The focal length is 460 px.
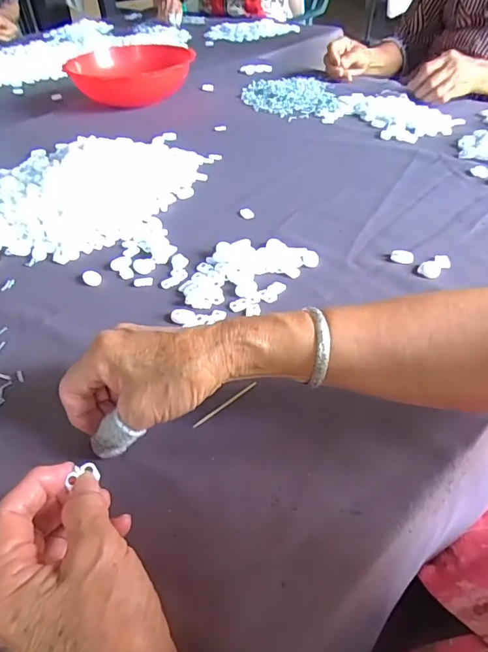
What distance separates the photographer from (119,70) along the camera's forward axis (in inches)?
35.97

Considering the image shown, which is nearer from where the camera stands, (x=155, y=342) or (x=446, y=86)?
(x=155, y=342)

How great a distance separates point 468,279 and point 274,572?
343mm

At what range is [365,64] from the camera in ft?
3.197

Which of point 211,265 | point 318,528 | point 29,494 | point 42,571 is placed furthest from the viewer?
point 211,265

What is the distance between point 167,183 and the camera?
623 mm

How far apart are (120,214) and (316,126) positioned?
1.309 ft

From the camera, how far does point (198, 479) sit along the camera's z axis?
31.4 centimetres

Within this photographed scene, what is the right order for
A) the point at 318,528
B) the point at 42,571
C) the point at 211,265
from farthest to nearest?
the point at 211,265 > the point at 318,528 > the point at 42,571

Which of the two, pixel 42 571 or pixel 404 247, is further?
pixel 404 247

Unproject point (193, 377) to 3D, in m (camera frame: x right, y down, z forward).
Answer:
(-0.031, 0.032, 0.287)

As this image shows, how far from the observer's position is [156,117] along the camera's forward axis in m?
0.872

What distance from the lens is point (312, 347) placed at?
29.0 centimetres

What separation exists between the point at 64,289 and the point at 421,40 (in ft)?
3.445

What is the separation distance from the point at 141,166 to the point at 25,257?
22.6 centimetres

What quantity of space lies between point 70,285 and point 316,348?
30.2 centimetres

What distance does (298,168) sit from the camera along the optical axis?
2.141 ft

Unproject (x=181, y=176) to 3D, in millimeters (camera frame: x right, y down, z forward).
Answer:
(-87, -207, 641)

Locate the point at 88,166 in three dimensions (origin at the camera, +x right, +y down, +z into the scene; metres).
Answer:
(-0.203, -0.207, 0.604)

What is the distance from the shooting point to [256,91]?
36.05 inches

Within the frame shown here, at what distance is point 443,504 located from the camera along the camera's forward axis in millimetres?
302

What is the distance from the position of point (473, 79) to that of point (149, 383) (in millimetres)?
829
